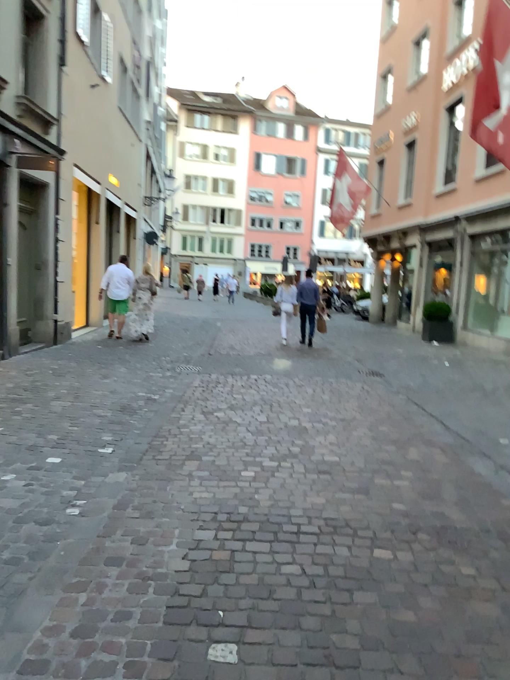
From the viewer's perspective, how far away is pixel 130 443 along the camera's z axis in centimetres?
454

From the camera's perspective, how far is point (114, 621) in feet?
7.19

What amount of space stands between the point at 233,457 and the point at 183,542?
1480 mm

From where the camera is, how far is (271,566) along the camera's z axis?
2.67 metres

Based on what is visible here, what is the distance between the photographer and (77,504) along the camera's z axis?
3.33 m

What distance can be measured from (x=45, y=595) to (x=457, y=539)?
83.8 inches

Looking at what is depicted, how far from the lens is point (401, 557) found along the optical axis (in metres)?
2.82

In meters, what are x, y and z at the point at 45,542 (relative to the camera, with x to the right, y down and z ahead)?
(-1.07, 1.07, 2.88)

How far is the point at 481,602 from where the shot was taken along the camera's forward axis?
8.08ft

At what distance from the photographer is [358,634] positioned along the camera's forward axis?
2.16 m

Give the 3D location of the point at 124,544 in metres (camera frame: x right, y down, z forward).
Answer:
(-0.65, 1.07, 2.85)

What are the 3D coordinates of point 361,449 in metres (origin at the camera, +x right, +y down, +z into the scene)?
(0.90, 0.98, 4.74)

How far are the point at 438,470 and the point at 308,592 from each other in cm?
219

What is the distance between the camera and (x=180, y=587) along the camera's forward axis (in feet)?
8.05

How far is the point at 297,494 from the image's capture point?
3.61 m
